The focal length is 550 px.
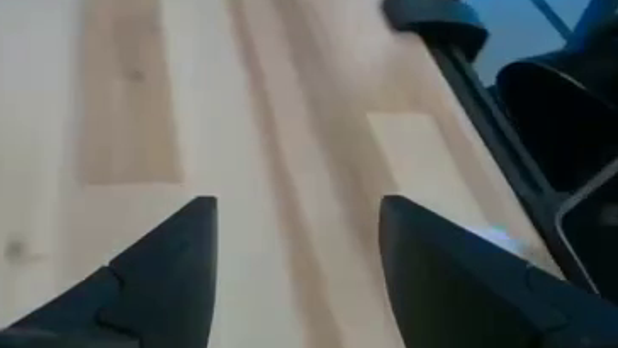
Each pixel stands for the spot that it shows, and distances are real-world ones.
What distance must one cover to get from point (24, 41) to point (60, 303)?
206mm

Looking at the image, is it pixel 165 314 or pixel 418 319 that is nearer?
pixel 165 314

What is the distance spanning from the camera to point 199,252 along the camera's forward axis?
84mm

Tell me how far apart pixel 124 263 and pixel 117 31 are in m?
0.204

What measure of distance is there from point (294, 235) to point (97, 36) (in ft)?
0.431

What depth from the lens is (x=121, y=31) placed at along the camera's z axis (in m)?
0.250

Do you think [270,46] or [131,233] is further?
[270,46]

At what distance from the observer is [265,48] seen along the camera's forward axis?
0.270m

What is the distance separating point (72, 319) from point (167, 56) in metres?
0.205

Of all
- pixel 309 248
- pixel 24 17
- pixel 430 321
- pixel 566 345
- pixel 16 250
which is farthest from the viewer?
pixel 24 17

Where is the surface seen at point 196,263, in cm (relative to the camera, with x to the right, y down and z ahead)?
(-1.7, 1.3, 8.1)

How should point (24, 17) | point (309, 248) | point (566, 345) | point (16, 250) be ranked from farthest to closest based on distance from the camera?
point (24, 17), point (309, 248), point (16, 250), point (566, 345)

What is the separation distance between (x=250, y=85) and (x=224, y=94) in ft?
0.047

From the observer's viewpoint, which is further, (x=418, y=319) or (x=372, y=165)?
(x=372, y=165)

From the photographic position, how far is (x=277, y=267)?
199 mm

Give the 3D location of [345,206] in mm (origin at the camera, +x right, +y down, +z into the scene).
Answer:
(14, 13, 224)

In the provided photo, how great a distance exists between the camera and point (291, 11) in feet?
0.972

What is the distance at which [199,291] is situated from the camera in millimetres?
85

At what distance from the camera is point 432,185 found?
0.799 feet

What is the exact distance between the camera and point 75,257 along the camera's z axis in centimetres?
17.8

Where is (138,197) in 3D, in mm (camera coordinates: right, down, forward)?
(-63, 9, 199)

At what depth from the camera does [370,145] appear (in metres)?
0.249

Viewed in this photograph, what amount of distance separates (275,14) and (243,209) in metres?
0.129
